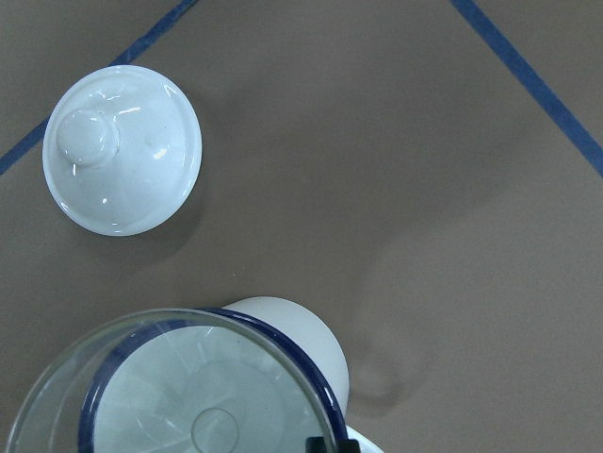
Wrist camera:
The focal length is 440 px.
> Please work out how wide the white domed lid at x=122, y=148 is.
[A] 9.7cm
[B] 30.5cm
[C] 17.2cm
A
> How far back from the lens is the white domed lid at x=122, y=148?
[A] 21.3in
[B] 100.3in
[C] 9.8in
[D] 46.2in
C
